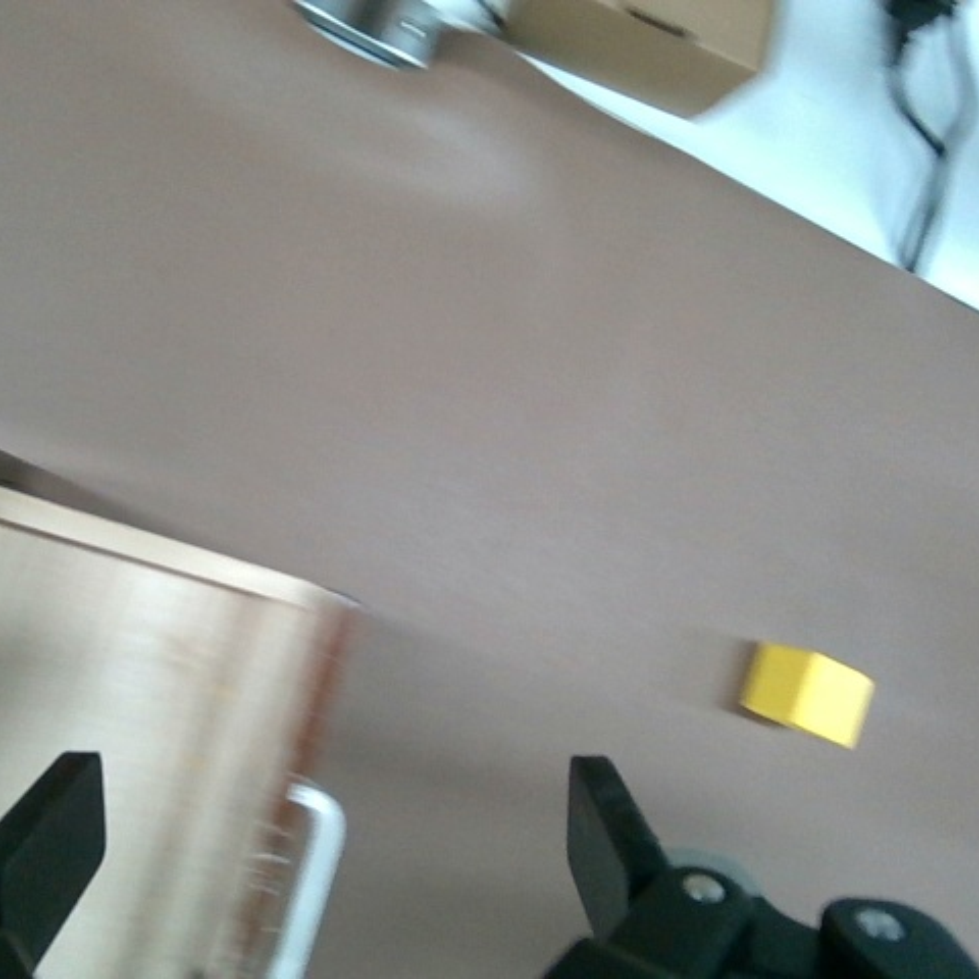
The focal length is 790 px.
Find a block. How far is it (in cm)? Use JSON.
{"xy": [808, 692], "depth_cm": 52.3}
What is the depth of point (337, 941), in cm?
46.8
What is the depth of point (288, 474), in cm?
46.5
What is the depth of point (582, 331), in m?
0.522
